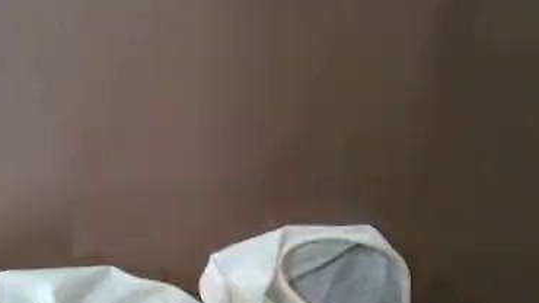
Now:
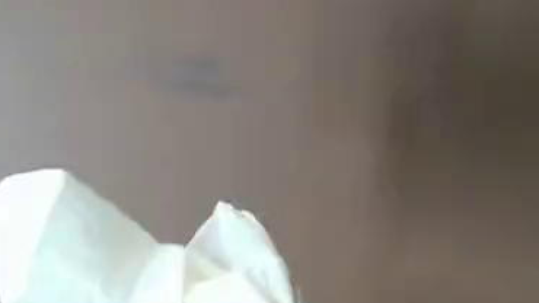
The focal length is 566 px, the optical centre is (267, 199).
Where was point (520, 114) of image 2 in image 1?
[333, 101]
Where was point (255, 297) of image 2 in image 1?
moved
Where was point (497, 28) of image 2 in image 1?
out of view
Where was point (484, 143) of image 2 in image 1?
[253, 159]
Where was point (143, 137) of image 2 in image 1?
out of view
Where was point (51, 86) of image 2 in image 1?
out of view
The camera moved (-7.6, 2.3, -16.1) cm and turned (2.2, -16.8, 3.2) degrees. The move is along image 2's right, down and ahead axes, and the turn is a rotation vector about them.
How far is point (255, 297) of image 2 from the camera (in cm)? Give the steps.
In image 1: it moved, so can't triangulate
Estimated depth ≈ 12.3 cm
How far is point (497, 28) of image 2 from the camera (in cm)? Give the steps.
In image 1: out of view, so can't triangulate
Estimated depth ≈ 26.5 cm
